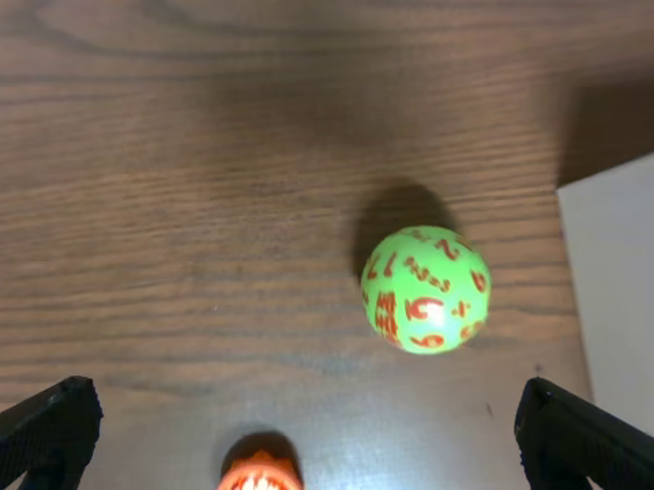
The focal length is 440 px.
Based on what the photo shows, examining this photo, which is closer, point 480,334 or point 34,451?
point 34,451

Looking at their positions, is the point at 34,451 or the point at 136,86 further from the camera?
the point at 136,86

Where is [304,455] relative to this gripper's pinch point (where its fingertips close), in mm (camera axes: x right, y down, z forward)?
(-7, 91, 166)

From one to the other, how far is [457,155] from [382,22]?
0.319ft

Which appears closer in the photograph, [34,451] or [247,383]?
[34,451]

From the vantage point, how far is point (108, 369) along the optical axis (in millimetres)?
258

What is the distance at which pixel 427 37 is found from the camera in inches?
11.13

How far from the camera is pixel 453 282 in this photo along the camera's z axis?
0.674 feet

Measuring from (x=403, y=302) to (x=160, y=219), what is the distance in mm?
155

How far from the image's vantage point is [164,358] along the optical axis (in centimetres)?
26.0

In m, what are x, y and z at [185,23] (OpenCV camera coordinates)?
(-0.090, -0.140, 0.274)

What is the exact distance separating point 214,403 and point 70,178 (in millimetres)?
164

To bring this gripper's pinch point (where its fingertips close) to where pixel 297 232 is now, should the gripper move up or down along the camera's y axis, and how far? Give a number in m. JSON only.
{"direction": "up", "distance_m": 0.042}

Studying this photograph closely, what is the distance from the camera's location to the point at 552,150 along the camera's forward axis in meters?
0.283

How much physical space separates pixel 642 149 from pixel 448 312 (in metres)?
0.187

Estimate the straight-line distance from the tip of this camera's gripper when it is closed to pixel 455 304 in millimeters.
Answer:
128

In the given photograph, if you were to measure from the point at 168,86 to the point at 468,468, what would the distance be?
296 mm

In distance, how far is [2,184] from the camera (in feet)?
0.858

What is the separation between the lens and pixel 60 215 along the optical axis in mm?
262

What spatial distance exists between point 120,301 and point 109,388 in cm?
5.3

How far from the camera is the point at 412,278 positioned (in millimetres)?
208

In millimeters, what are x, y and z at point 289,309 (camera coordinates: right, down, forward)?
(-23, 39, 266)

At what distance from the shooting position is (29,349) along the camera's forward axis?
0.256 m

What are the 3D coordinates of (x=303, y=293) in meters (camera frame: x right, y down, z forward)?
(-0.015, 0.029, 0.268)

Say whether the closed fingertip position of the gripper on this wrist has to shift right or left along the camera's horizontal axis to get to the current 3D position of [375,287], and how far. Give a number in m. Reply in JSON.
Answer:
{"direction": "right", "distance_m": 0.030}
